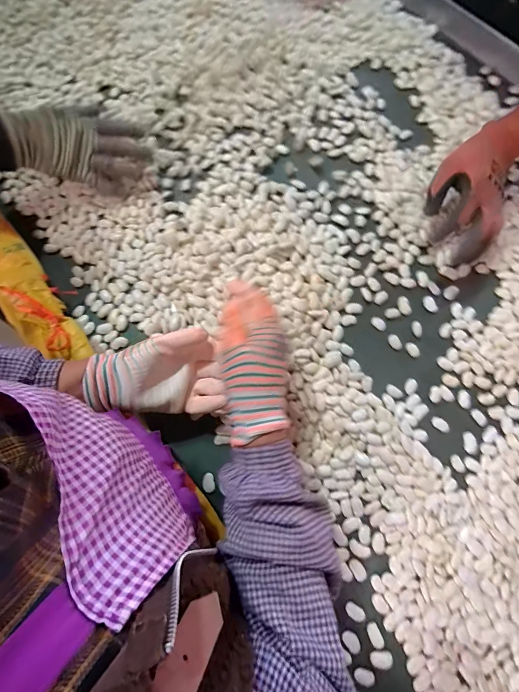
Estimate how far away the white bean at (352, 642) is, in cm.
37.3
